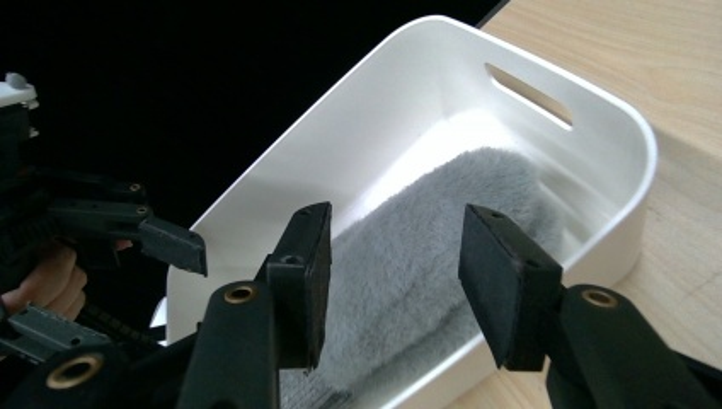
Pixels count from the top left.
How much farther from the camera is the surface at (636, 273) than the surface at (559, 345)?
A) 22.9 centimeters
B) 7.8 centimeters
C) 13.3 centimeters
C
Which is nearest the camera out of the surface at (334, 142) and the mitten at (443, 222)?
A) the mitten at (443, 222)
B) the surface at (334, 142)
A
Which is the closer of the two, the surface at (269, 220) or the surface at (261, 372)?
A) the surface at (261, 372)
B) the surface at (269, 220)
A
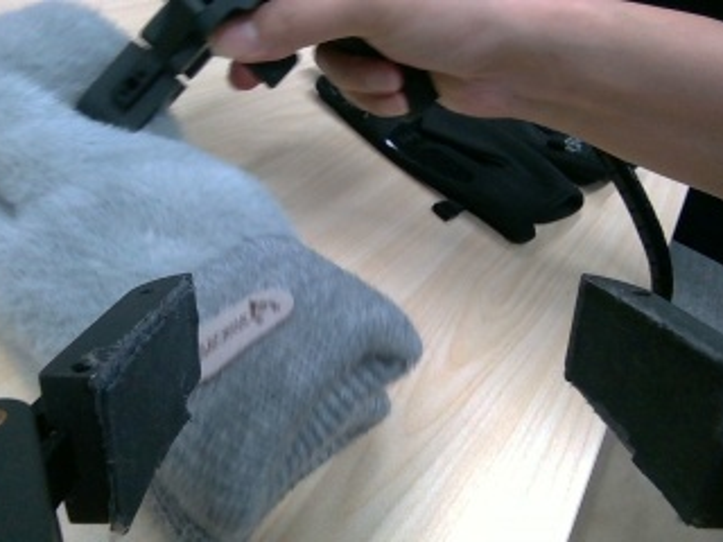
How much farther from the camera is the surface at (525, 102) than the mitten at (89, 213)?
A) 8.1 centimeters
B) 4.8 centimeters
C) 2.9 centimeters
D) 1.7 centimeters
B
Which is nearest the camera out of the surface at (491, 141) and the surface at (419, 326)?
A) the surface at (491, 141)
B) the surface at (419, 326)
B
Which is the closer of the two, the surface at (254, 409) or the surface at (493, 416)?
A) the surface at (254, 409)
B) the surface at (493, 416)
A
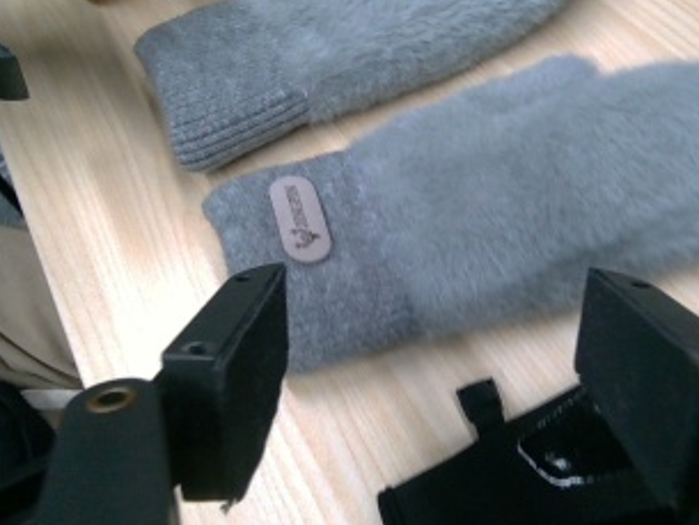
How much farther from the camera is the surface at (147, 196) than the surface at (542, 273)?
A) 7.8 centimeters
B) 32.2 centimeters
C) 15.8 centimeters
D) 3.8 centimeters
A
Which is nearest the camera out of the labelled mitten at (542, 179) and the surface at (166, 40)?
A) the labelled mitten at (542, 179)
B) the surface at (166, 40)
A
Which is the closer of the two, the surface at (519, 448) or the surface at (76, 232)?
A) the surface at (519, 448)
B) the surface at (76, 232)
A
